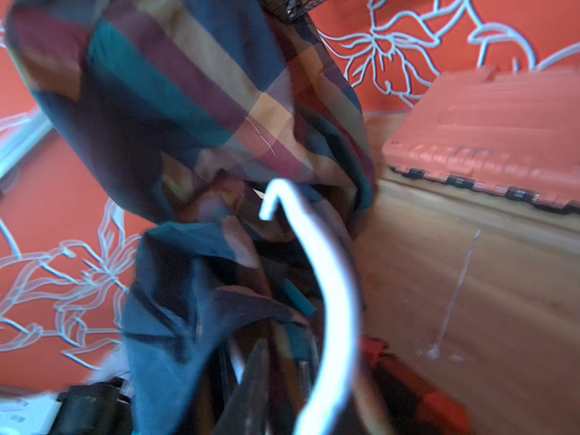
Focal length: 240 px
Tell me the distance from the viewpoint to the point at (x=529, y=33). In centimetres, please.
Around 32.5 centimetres.
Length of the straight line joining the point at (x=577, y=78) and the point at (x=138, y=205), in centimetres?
Around 52.9 centimetres.
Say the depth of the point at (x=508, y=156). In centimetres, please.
Around 27.9 centimetres.
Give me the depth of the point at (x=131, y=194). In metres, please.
Around 0.270 metres.
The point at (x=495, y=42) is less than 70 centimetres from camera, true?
Yes.
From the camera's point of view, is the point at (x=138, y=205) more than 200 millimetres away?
Yes.
